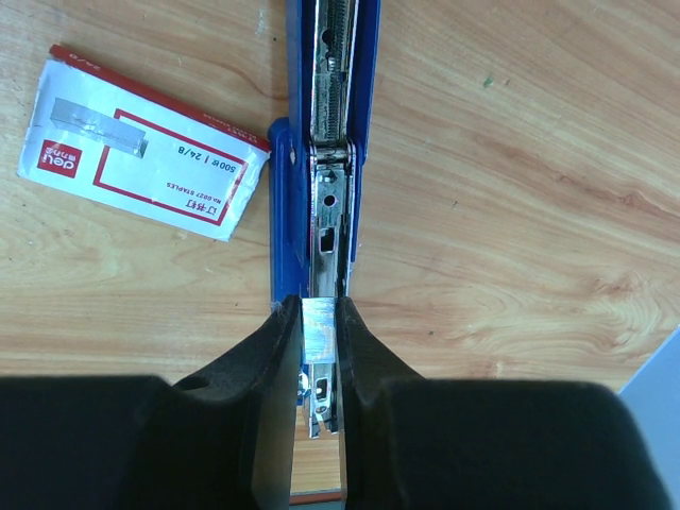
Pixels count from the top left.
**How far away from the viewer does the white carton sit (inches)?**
I'd estimate 5.2 inches.

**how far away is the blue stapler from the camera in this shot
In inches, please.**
Depth: 4.9 inches.

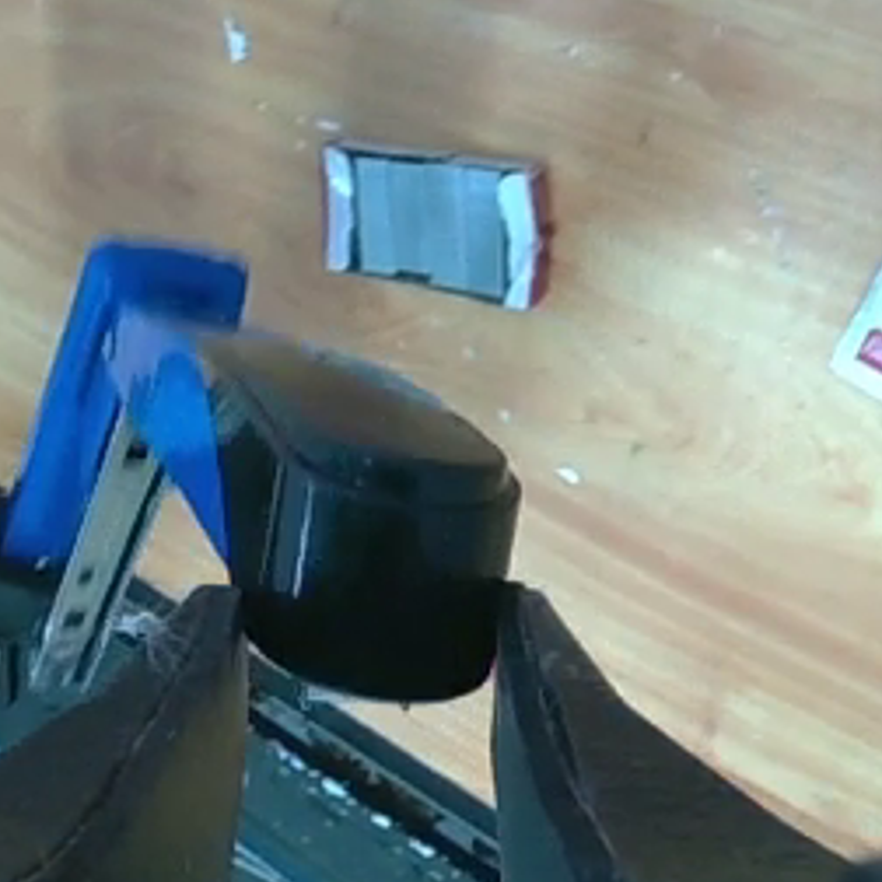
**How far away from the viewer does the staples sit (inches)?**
I'd estimate 15.1 inches.

